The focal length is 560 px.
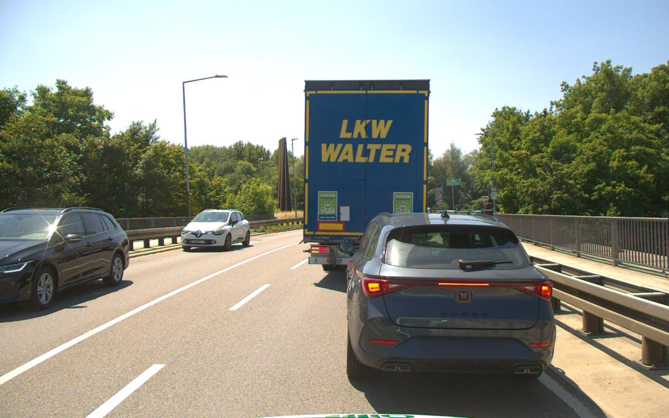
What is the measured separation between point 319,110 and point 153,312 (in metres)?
5.39

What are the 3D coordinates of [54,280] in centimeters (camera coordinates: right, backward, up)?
(-438, -864, -109)

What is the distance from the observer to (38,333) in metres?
6.83

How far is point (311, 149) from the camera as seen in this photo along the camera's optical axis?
1169 cm

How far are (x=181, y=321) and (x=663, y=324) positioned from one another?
18.5 feet

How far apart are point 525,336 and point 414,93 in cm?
793

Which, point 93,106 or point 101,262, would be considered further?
point 93,106

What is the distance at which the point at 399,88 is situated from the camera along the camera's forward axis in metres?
11.4

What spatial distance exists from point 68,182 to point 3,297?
2296 cm

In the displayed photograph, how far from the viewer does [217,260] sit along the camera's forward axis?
16715mm

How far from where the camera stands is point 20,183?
30875 mm

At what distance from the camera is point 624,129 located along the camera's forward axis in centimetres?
5381

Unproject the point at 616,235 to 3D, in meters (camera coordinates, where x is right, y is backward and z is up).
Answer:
(5.86, -11.91, -0.62)

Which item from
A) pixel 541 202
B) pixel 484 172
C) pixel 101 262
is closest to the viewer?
pixel 101 262

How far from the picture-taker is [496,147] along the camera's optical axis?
182 ft

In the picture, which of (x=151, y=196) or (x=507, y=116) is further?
(x=507, y=116)

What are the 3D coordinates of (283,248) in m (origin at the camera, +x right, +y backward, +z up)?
(-2.19, -21.87, -1.58)

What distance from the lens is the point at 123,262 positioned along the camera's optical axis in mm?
11268

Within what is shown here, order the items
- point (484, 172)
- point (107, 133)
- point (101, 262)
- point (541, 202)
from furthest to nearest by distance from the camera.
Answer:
point (484, 172)
point (541, 202)
point (107, 133)
point (101, 262)

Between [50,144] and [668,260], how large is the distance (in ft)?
90.8

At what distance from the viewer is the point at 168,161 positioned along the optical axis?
112ft

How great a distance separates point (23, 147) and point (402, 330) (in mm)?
28599

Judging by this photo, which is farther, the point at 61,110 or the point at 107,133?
the point at 61,110
